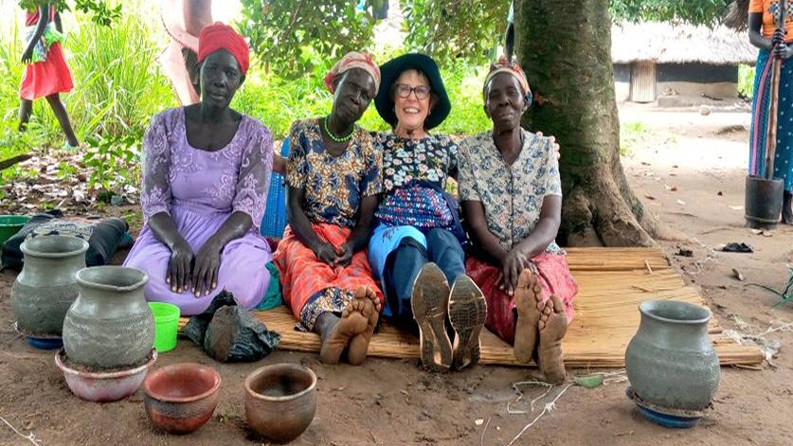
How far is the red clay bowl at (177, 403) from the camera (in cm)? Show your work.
Edges: (142, 394), (219, 394)
Actual size ≈ 26.8 cm
Size in pixels = 219 - 142 = 77 px
Focal length ≈ 730 px
Depth = focal length × actual size / size in pixels = 730 × 26.8 / 77 = 254.1 cm
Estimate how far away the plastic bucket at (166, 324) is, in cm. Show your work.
Edges: (163, 302), (169, 351)
Actual size ≈ 22.4 cm
Size in pixels = √((169 - 163)² + (351 - 302)²) = 49 px
Depth = focal length × actual size / size in pixels = 730 × 22.4 / 49 = 333.7 cm
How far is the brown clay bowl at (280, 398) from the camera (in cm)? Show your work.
Edges: (280, 363), (280, 443)
Actual size ≈ 27.8 cm
Size in pixels = 443 - 363 = 80 px
Depth = focal length × actual size / size in pixels = 730 × 27.8 / 80 = 253.7 cm
